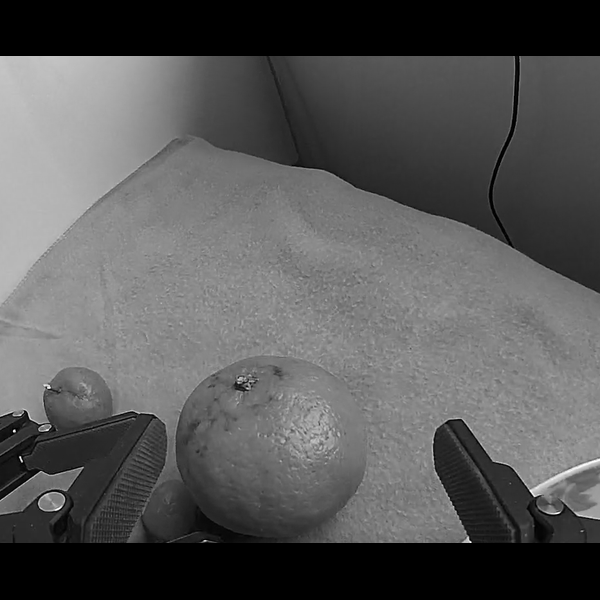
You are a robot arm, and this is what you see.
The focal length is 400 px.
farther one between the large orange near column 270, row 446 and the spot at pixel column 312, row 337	the spot at pixel column 312, row 337
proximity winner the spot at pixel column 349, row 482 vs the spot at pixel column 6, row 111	the spot at pixel column 349, row 482
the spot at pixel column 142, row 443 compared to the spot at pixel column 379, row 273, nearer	the spot at pixel column 142, row 443
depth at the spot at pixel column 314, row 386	13 centimeters
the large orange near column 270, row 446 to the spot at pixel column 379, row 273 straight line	12 centimeters
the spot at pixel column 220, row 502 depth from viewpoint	12 centimeters
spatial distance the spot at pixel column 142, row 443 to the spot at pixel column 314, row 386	6 centimeters
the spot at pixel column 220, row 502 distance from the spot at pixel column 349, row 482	4 centimeters
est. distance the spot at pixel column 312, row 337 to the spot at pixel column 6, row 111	28 centimeters
